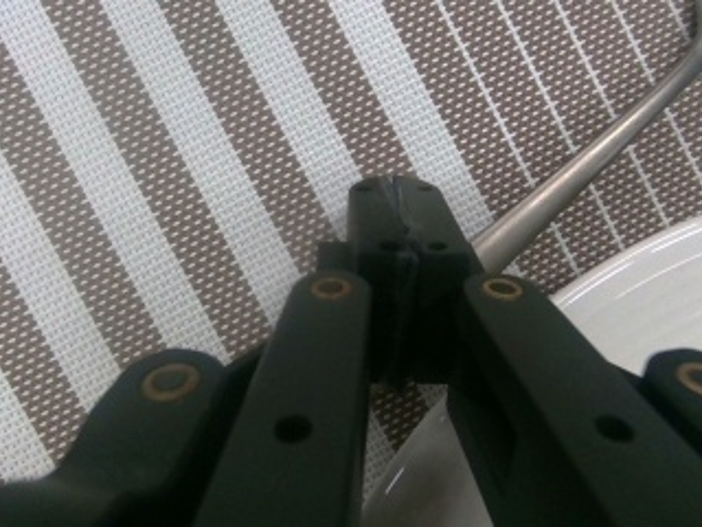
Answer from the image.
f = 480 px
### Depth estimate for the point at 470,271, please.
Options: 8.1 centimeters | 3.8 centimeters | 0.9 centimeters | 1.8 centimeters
8.1 centimeters

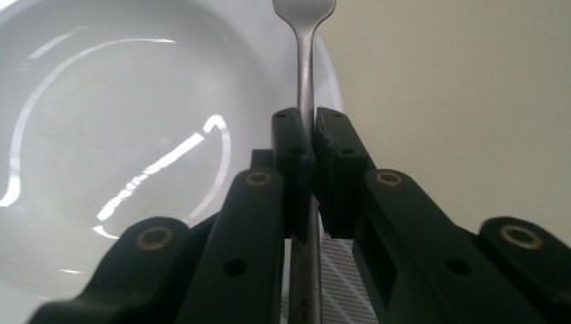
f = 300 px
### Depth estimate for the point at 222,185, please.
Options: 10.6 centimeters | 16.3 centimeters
16.3 centimeters

